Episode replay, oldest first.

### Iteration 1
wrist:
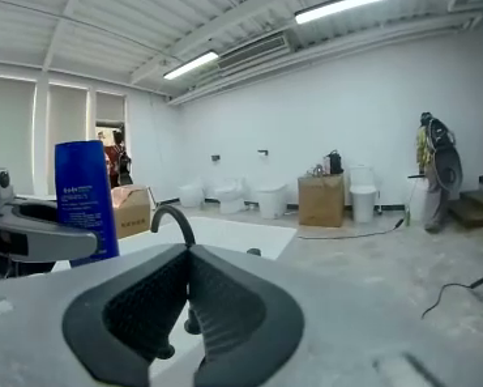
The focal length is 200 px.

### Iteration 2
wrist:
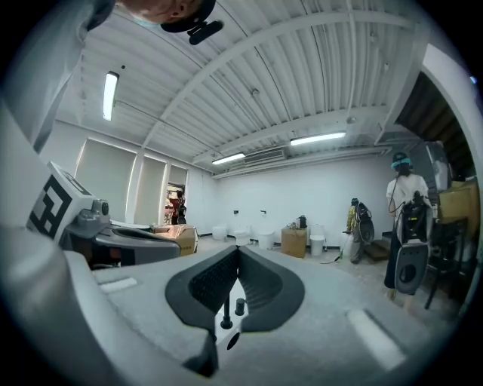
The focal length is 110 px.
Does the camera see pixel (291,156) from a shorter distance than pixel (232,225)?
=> yes
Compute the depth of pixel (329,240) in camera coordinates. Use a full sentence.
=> Pixel (329,240) sits 8 feet from the camera.
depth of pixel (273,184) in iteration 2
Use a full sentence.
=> In camera coordinates, pixel (273,184) in iteration 2 has a depth of 12 feet.
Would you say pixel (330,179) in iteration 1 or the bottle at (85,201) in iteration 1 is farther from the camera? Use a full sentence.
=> Of pixel (330,179) in iteration 1 and the bottle at (85,201) in iteration 1, the one sitting further away is pixel (330,179) in iteration 1.
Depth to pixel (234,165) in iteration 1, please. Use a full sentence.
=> The estimated depth of pixel (234,165) in iteration 1 from the camera is 13 feet.
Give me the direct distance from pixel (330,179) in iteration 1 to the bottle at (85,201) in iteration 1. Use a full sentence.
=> Between pixel (330,179) in iteration 1 and the bottle at (85,201) in iteration 1, the distance is 9 feet.
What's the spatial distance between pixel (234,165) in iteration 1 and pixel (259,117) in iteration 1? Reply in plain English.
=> Straight-line distance, pixel (234,165) in iteration 1 to pixel (259,117) in iteration 1: 4 feet.
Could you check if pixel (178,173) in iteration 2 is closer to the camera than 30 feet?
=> yes
